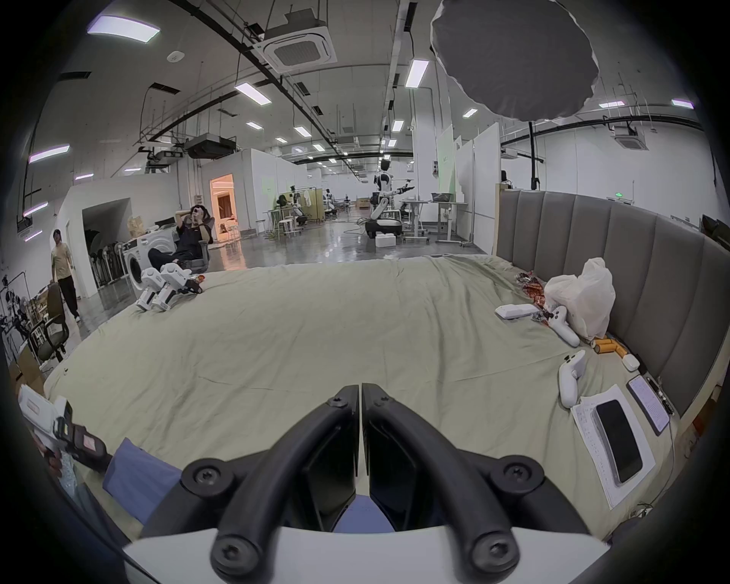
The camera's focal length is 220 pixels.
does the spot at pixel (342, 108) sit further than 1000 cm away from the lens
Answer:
no
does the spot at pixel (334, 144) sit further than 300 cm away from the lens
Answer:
yes
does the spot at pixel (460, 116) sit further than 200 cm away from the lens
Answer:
yes
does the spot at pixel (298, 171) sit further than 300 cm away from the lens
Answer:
yes
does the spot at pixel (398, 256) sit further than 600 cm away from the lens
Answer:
no
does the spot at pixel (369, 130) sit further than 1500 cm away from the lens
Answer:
no
